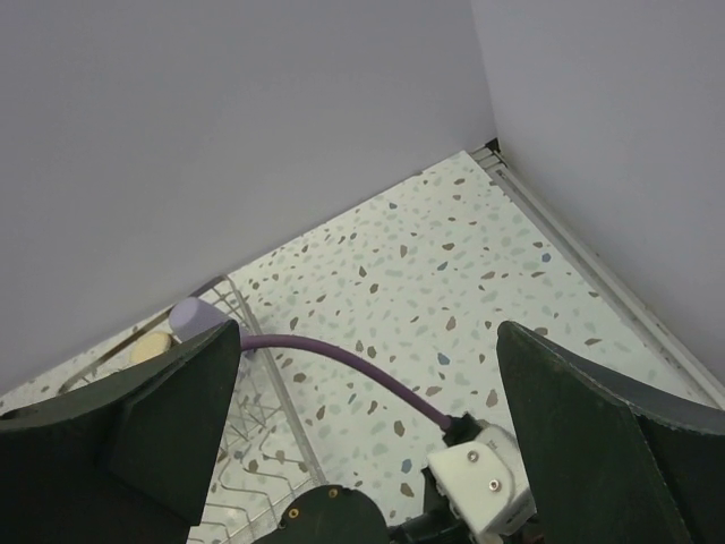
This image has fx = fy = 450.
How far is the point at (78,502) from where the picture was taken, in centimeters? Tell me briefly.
The depth of the point at (78,502) is 6.8 centimeters.
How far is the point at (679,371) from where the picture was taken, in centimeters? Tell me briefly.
The depth of the point at (679,371) is 47.1 centimeters.
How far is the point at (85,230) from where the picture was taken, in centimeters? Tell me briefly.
The depth of the point at (85,230) is 73.4 centimeters.
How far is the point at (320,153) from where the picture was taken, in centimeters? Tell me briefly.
The depth of the point at (320,153) is 75.2 centimeters.
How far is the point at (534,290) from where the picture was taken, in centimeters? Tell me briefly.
The depth of the point at (534,290) is 58.3 centimeters.
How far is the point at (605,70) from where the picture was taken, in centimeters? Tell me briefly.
The depth of the point at (605,70) is 42.7 centimeters.
